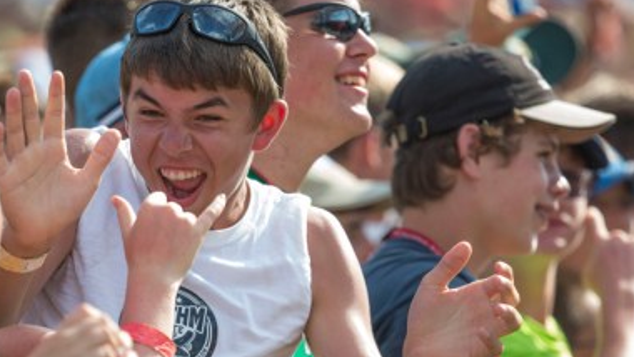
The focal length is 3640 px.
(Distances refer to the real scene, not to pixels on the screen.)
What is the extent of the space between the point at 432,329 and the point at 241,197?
1.70 ft

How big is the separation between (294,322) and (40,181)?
2.32 ft

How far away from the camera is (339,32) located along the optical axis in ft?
30.7

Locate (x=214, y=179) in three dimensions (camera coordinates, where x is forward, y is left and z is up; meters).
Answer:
(7.61, 0.21, 0.00)

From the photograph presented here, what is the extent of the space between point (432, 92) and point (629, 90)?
426cm

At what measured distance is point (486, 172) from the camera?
9734mm

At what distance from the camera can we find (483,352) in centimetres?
748

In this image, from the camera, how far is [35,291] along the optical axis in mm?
7579

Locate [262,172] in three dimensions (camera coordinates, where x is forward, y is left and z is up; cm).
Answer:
(911, 14, 1)

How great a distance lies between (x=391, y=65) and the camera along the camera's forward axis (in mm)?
12571

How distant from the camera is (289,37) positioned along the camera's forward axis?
9249 millimetres

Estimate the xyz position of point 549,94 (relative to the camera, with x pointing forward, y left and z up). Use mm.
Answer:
(10117, -645, 233)

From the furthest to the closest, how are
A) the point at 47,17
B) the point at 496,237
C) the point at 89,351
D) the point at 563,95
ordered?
the point at 563,95 → the point at 47,17 → the point at 496,237 → the point at 89,351

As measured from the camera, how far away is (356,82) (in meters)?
9.45

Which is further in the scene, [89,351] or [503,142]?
[503,142]

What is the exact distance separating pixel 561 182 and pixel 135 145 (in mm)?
2578

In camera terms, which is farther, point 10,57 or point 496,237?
point 10,57

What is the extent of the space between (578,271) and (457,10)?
20973 mm

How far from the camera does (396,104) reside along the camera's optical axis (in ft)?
33.2

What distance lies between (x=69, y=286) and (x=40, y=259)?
0.29m

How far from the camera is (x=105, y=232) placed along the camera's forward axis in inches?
297

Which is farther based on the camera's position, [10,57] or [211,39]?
[10,57]

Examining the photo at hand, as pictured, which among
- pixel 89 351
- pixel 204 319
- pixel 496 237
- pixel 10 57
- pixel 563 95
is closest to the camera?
pixel 89 351
